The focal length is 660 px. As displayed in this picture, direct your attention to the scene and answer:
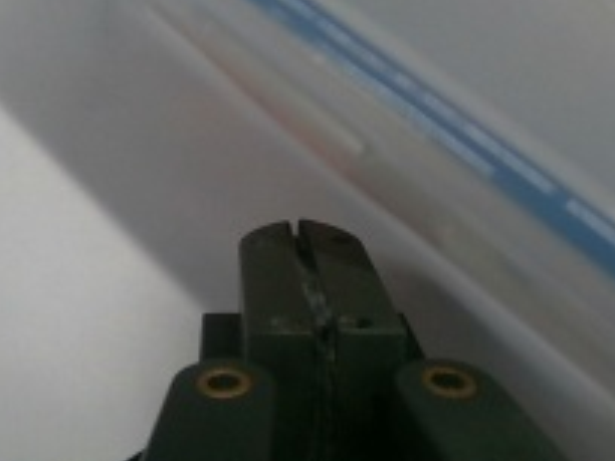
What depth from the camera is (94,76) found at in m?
0.147

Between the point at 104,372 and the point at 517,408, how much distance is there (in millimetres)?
75

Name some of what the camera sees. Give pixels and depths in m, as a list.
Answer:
- container wall [507,137]: 0.135 m

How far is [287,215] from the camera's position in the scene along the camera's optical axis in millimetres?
136

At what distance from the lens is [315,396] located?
78 millimetres

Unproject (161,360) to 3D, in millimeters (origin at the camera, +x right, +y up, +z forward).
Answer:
(-27, -24, 119)

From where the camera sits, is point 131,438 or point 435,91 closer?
point 131,438

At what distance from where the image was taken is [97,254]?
12.7 cm

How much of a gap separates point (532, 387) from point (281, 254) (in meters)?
0.043

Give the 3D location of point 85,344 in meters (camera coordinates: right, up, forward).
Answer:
(-0.041, -0.021, 0.118)

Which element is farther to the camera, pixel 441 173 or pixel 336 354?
pixel 441 173

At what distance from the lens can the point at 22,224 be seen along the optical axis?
0.128 m

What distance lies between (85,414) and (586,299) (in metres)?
0.087

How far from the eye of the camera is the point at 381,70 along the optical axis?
148mm

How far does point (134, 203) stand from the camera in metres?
0.133

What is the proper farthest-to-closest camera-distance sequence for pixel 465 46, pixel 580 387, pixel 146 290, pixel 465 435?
pixel 465 46
pixel 146 290
pixel 580 387
pixel 465 435

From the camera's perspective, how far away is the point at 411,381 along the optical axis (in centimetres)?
7.3

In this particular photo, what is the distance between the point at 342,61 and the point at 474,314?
68 mm
